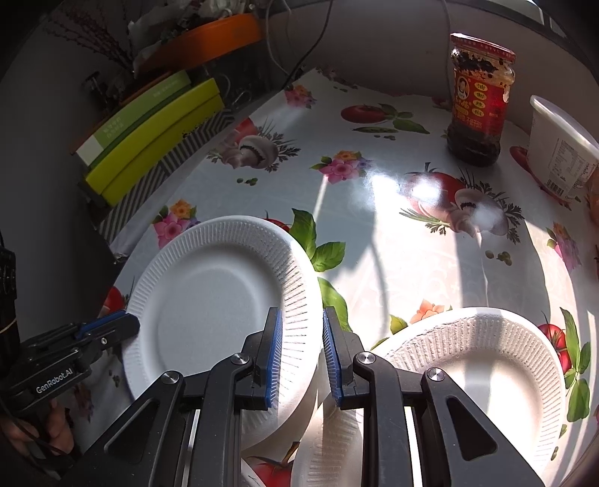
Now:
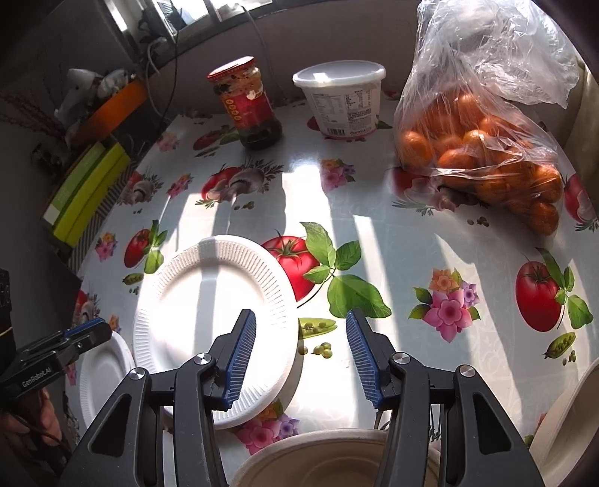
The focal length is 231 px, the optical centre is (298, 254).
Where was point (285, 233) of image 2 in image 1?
[550, 321]
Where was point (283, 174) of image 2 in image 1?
[527, 224]
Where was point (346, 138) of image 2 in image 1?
[559, 199]
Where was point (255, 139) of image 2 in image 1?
[482, 151]
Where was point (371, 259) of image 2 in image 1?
out of view
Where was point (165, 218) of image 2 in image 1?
[327, 216]
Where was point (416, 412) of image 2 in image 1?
on the gripper
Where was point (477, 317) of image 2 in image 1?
out of view
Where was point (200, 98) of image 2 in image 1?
[342, 61]
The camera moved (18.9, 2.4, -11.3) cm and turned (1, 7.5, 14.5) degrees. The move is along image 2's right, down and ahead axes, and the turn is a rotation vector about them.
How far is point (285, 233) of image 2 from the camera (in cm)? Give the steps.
Same point in image 1: (550, 321)
Lens distortion: too large to triangulate
Depth by eye: about 21.9 cm
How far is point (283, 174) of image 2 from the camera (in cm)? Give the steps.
Same point in image 1: (527, 224)
Lens distortion: too large to triangulate
Depth by eye: about 26.4 cm
